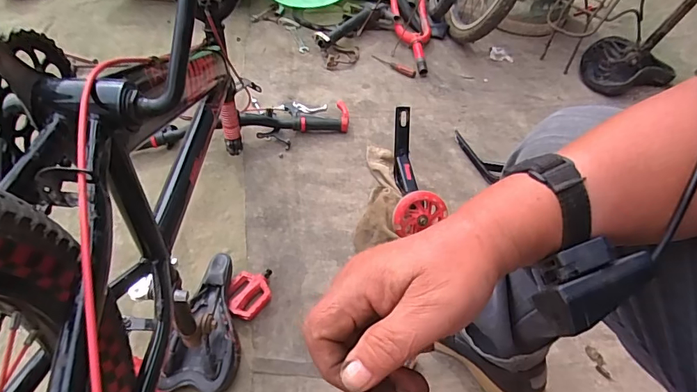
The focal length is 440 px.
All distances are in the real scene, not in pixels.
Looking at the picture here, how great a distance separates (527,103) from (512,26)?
31.0 cm

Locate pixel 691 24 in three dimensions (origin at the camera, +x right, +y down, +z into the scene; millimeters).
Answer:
(1007, -503, 1303)

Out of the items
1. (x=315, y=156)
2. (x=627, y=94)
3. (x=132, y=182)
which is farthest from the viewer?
(x=627, y=94)

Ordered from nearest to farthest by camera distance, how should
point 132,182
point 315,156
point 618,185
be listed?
1. point 618,185
2. point 132,182
3. point 315,156

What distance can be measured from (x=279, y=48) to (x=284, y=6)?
0.660 feet

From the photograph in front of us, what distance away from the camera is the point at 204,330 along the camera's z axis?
2.191 feet

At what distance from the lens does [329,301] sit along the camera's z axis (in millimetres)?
250

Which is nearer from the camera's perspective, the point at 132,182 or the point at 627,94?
the point at 132,182

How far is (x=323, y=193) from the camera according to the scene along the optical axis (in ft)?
3.08

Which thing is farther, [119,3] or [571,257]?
[119,3]

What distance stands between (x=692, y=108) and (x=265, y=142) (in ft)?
2.72

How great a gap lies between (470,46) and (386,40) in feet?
0.82

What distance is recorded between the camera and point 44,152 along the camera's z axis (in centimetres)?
33.5

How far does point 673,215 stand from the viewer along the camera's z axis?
28.0cm

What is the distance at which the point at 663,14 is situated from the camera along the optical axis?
4.369 ft

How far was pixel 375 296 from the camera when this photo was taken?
24.5 cm

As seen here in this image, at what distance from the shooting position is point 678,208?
0.28 meters

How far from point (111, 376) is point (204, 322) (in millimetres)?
291

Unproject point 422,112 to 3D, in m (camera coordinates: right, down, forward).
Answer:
(0.189, -0.214, 1.132)

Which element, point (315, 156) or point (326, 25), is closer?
point (315, 156)

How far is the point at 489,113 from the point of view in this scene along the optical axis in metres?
1.14

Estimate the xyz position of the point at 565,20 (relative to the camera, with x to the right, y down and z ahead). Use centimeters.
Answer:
(64.5, -52.3, 132.2)

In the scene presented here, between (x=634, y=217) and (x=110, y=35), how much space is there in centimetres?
139.4
